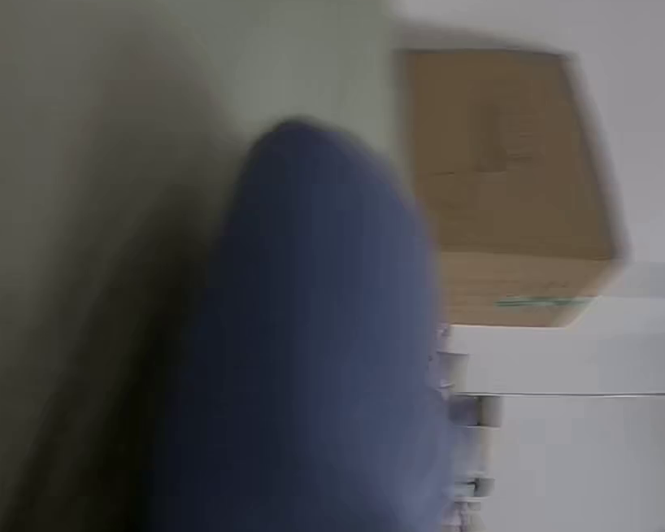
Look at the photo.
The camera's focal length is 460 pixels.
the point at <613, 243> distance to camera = 92.0 cm
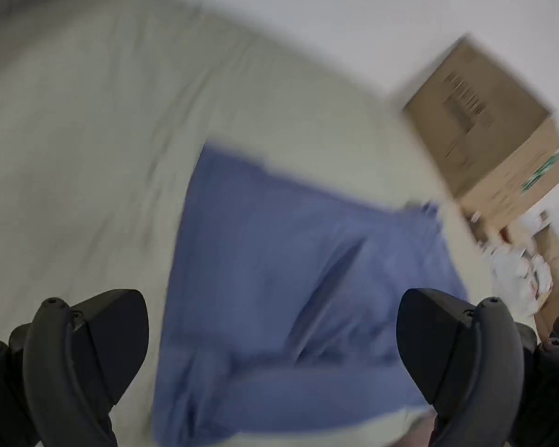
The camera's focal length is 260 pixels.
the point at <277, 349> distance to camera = 29.2 cm
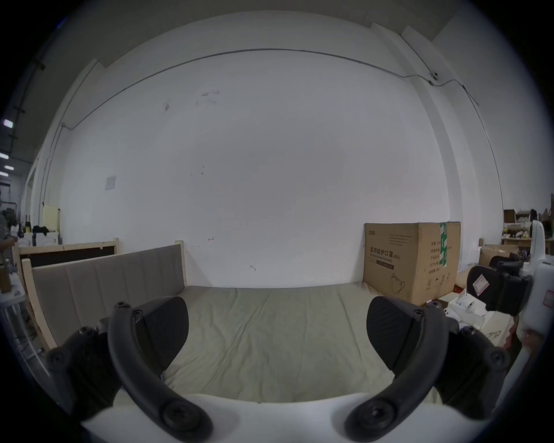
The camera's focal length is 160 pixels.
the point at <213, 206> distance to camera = 124.4 cm
